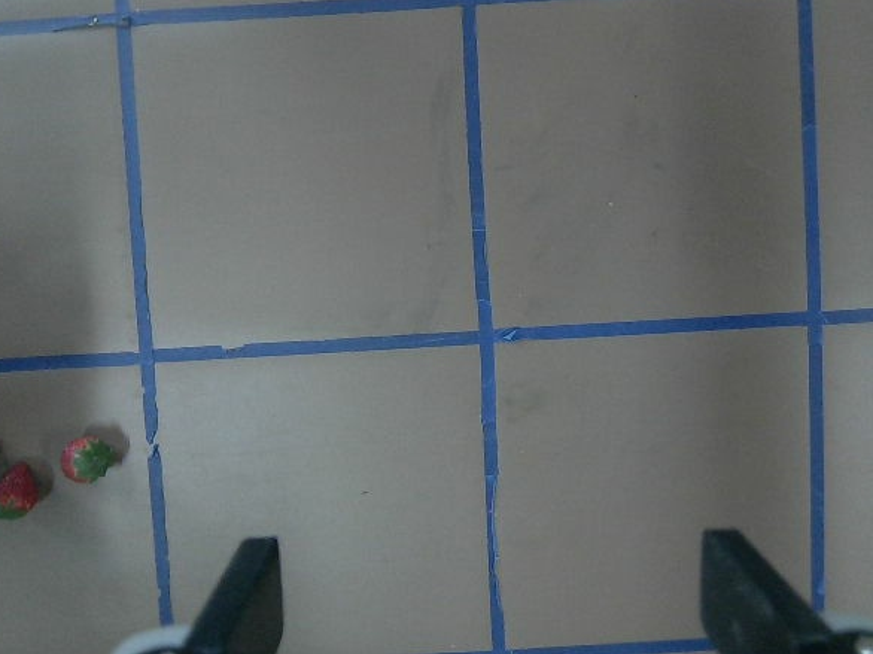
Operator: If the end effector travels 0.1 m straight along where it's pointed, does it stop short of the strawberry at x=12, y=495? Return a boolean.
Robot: True
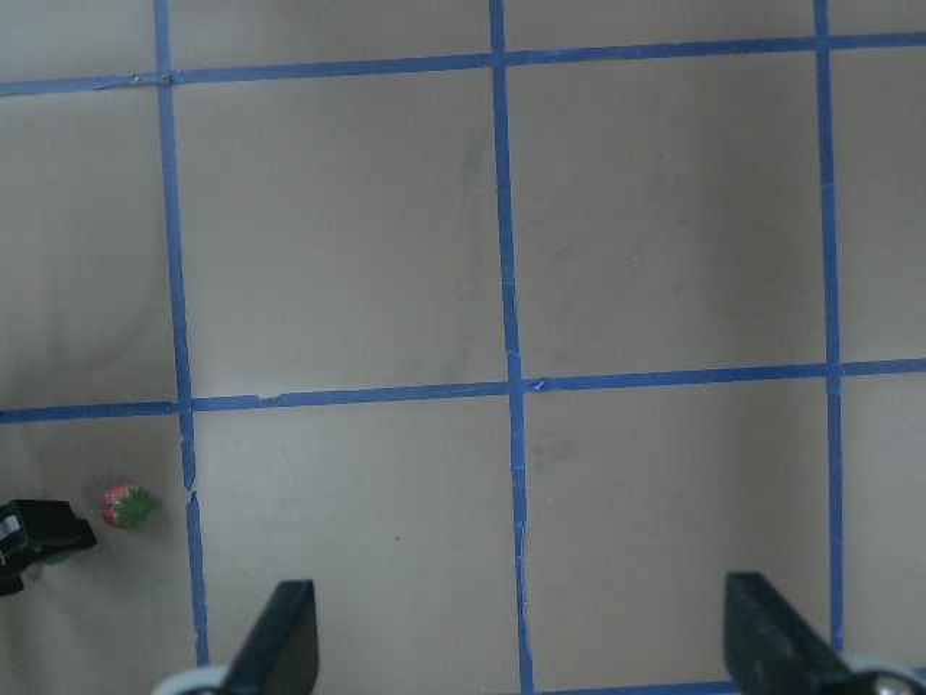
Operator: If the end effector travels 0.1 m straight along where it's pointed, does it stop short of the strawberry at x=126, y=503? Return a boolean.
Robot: True
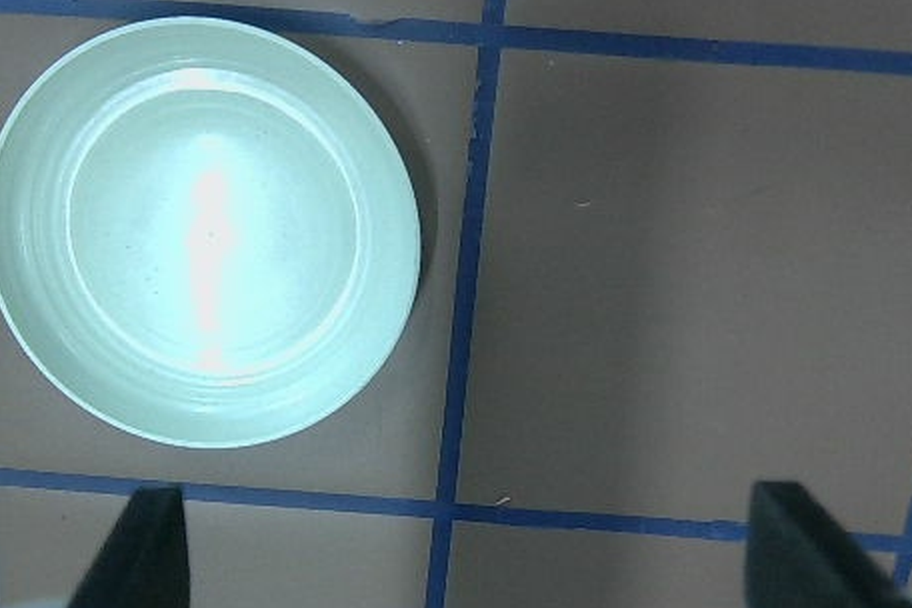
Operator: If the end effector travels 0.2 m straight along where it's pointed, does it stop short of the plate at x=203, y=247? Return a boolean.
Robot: True
